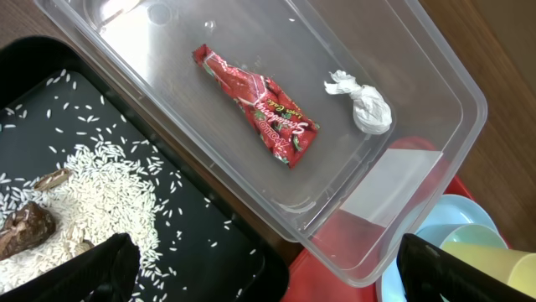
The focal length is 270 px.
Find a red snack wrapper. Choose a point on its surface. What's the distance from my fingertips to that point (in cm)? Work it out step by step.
Where the fingertips would meet: pixel (265, 248), depth: about 9.5 cm
Red snack wrapper: pixel (286, 128), depth: about 26.0 cm
Ahead = object depth - fingertip depth = 26.0 - 9.5 = 16.5 cm
Right of the fingertips: about 1.8 cm
Down from the fingertips: about -5.6 cm
Straight-line distance = sqrt(ahead^2 + right^2 + down^2) = sqrt(16.5^2 + 1.8^2 + (-5.6)^2) = 17.5 cm
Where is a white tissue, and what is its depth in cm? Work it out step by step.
Location: (373, 120)
Opposite edges: (335, 72), (387, 130)
Size in pixels = sqrt((387 - 335)^2 + (130 - 72)^2) = 78 px
True size: about 7.9 cm
Distance from the camera = focal length * true size / size in pixels = 270 * 7.9 / 78 = 27.3 cm
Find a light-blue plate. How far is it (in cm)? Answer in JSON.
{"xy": [455, 210], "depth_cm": 32.7}
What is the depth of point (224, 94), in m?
0.259
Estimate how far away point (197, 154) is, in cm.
24.6
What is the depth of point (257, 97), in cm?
25.2
